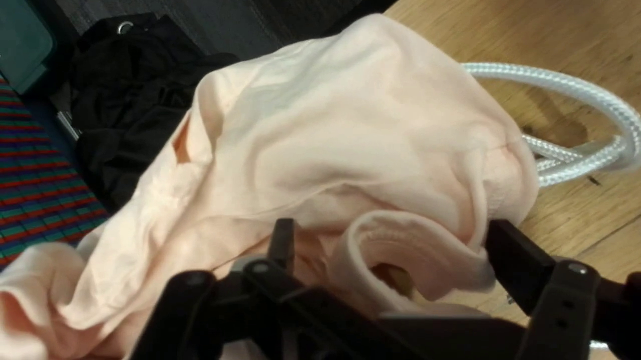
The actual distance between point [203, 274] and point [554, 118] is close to 158 mm.
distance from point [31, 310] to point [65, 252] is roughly 26 mm
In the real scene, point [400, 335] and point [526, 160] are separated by 86 mm, point to point.
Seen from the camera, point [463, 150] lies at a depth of 136 mm.
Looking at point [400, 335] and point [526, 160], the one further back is point [526, 160].
